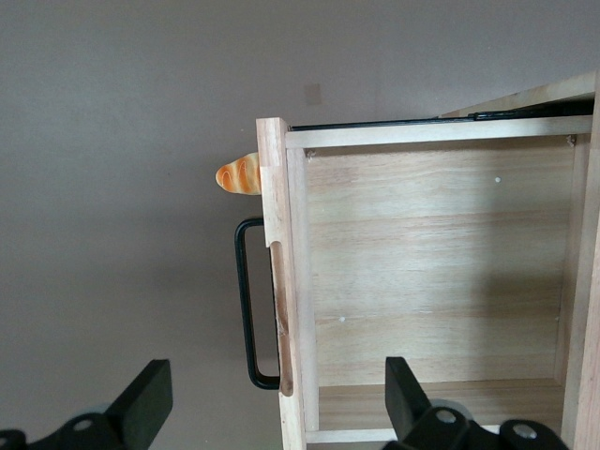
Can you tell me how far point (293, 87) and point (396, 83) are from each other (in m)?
0.150

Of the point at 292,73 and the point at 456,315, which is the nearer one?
the point at 456,315

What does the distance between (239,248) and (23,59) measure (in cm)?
49.6

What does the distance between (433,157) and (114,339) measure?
0.598 metres

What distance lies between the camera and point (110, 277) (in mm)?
608

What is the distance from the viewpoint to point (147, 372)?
13.3cm

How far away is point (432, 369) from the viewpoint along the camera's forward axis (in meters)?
0.397

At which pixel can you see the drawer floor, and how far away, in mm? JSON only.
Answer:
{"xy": [431, 281], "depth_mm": 374}

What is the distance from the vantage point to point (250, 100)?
541 millimetres

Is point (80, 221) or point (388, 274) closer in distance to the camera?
point (388, 274)

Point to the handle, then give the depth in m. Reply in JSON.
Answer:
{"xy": [247, 300], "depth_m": 0.332}

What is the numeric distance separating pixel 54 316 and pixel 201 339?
256mm

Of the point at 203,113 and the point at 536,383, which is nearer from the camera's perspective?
the point at 536,383

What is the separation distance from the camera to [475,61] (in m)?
0.523

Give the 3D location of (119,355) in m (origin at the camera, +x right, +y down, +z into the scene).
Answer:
(-0.325, 0.222, 0.640)

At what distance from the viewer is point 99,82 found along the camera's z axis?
1.770 ft

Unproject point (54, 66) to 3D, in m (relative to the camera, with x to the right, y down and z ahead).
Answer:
(-0.368, -0.244, 0.536)

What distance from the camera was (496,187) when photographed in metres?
0.351

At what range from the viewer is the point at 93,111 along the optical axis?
0.549 meters
